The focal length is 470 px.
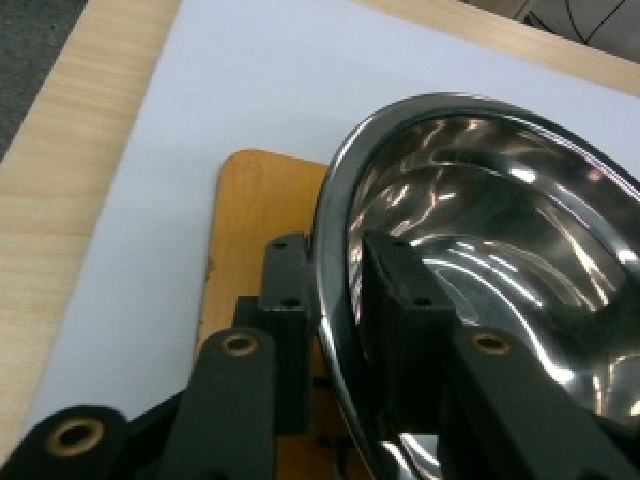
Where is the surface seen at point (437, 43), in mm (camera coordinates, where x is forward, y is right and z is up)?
(260, 65, 109)

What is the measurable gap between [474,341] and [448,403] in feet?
0.035

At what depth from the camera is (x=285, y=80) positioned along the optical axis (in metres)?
0.203

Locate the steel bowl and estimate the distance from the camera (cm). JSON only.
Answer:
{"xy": [529, 292], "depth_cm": 16.3}

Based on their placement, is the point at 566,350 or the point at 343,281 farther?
the point at 566,350

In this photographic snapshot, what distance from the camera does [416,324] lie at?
72mm

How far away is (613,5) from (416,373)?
8.557 feet

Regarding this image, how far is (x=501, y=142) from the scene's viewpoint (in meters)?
0.146

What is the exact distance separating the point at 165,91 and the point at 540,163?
0.450 ft

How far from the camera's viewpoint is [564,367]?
5.99 inches

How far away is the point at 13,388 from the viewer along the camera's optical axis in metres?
0.127

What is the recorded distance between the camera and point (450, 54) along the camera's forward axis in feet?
0.847

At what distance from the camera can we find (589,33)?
1953 mm

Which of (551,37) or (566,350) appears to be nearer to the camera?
(566,350)

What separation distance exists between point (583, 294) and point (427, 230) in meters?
0.055

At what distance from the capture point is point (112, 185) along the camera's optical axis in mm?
149

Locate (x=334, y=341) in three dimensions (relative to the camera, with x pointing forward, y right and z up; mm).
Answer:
(77, 2, -17)

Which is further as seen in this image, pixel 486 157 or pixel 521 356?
pixel 486 157
